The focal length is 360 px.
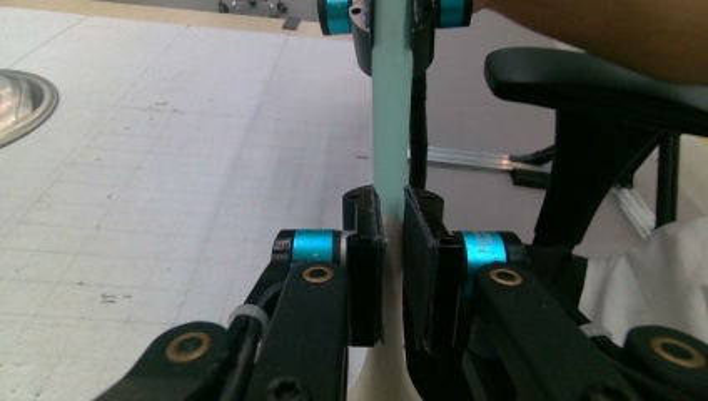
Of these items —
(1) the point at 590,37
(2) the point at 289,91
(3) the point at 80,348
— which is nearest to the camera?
(3) the point at 80,348

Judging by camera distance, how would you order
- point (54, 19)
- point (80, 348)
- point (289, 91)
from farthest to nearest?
1. point (54, 19)
2. point (289, 91)
3. point (80, 348)

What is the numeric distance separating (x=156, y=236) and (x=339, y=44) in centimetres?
33.6

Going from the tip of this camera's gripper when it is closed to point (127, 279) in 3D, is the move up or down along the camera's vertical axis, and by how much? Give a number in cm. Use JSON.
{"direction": "down", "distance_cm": 3.8}

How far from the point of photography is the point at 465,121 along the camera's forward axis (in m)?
1.412

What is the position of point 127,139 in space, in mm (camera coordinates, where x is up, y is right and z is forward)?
(50, -185, 294)

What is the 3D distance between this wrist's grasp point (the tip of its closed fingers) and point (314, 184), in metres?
0.168

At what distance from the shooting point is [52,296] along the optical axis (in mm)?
197

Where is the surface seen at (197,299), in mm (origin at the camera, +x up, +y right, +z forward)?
(-56, -88, 203)

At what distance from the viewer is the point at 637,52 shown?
0.272 m

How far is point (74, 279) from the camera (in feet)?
0.670

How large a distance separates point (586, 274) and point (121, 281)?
33.9 cm

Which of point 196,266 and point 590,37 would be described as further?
point 590,37

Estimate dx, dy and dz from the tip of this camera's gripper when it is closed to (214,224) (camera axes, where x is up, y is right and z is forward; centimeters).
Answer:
(-0.9, -10.2, 12.7)

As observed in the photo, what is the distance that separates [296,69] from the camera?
40.2 centimetres

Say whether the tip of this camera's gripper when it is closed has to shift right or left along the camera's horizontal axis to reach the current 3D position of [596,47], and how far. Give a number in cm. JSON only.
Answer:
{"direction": "right", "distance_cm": 18.2}

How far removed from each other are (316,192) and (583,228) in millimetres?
370

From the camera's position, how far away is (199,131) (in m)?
0.309

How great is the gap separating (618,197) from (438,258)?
1.505 m

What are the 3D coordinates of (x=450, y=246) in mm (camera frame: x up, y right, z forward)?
(-10, 20, 76)

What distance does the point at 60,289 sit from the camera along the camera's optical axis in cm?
20.0

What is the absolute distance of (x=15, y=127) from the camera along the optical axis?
11.25 inches

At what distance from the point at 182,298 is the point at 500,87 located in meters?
0.311

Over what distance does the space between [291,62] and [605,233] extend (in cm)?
118.4

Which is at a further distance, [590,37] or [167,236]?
[590,37]

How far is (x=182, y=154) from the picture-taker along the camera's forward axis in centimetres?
28.7

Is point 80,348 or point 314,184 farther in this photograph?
point 314,184
